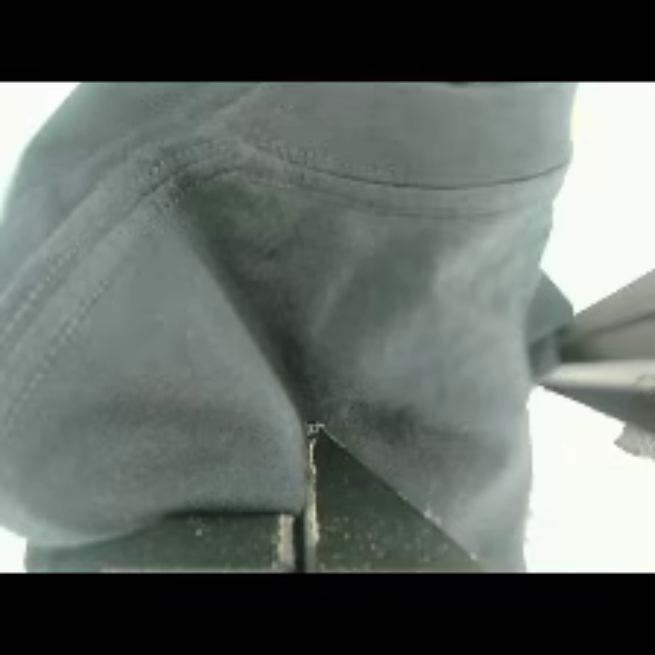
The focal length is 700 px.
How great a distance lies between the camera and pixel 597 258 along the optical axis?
0.395 m

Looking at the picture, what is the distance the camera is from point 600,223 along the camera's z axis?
37.9 centimetres

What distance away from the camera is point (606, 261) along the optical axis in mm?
402

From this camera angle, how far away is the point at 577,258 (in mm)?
379

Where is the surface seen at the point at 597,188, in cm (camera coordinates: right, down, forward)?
(14.9, -7.6, 35.6)

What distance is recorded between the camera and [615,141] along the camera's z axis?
13.49 inches

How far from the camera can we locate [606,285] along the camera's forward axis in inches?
16.35

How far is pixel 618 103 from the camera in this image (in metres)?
0.324

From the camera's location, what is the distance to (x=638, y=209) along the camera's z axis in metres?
0.400

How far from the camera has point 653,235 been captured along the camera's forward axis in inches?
16.53
